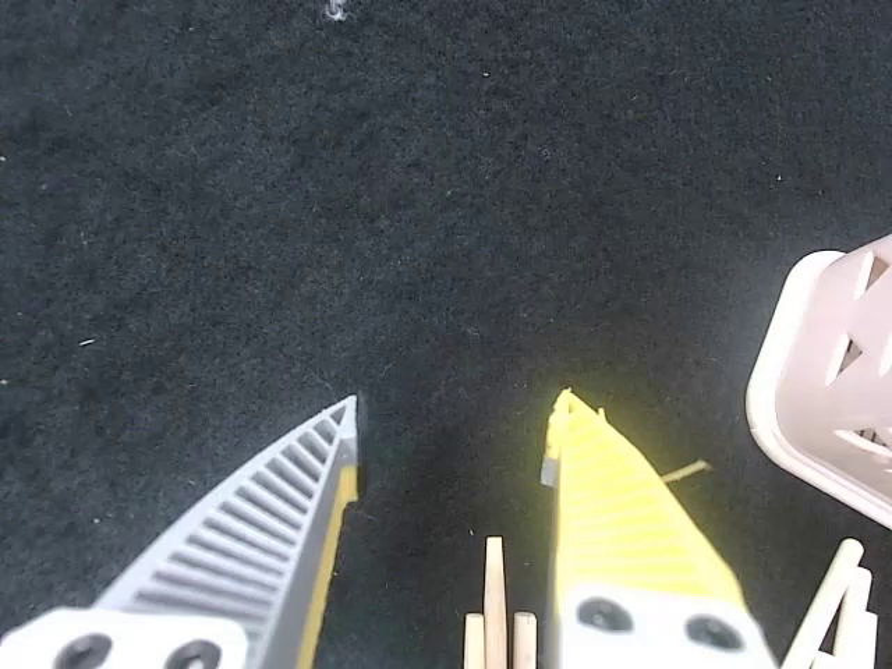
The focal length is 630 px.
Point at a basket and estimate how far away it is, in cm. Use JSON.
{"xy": [836, 404], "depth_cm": 16.1}
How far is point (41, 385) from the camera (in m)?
0.155
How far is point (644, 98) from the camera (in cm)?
20.9
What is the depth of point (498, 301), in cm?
18.3
